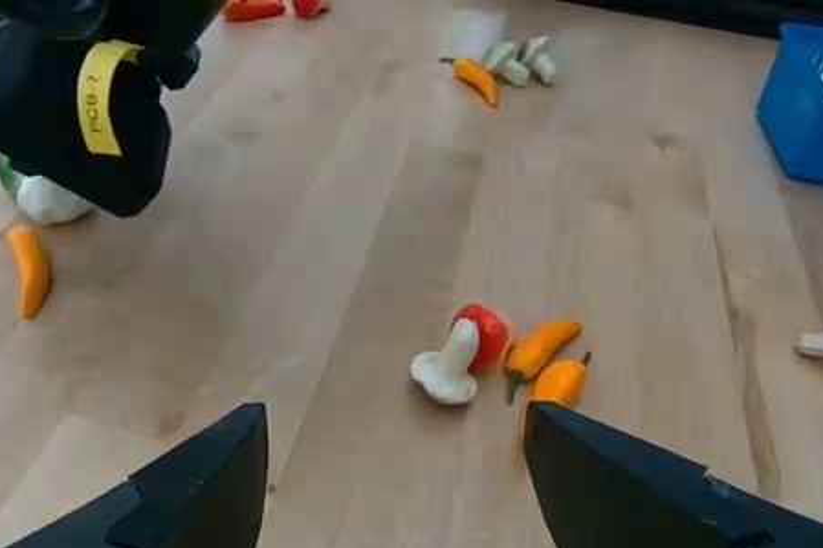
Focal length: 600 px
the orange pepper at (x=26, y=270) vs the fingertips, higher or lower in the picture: Higher.
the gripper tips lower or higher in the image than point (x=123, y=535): Higher.
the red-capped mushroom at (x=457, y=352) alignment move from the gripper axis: 38 mm right / 35 mm down.
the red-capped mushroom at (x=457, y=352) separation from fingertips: 143 mm.
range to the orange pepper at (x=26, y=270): 280 mm.
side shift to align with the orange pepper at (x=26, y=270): 159 mm left.
